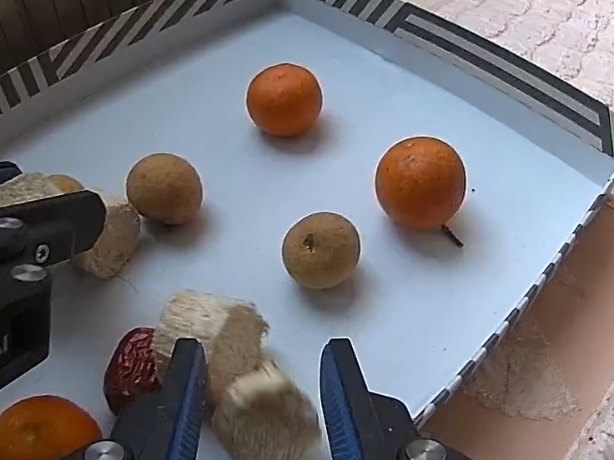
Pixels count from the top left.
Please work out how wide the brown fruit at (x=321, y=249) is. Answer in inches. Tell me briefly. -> The brown fruit at (x=321, y=249) measures 1in across.
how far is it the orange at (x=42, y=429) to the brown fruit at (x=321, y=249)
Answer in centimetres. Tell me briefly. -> The orange at (x=42, y=429) and the brown fruit at (x=321, y=249) are 10cm apart.
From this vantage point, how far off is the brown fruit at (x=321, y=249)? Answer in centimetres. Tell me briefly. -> Looking through the camera, the brown fruit at (x=321, y=249) is about 15cm away.
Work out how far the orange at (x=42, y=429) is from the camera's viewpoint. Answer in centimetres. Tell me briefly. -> The orange at (x=42, y=429) has a depth from the camera of 12cm.
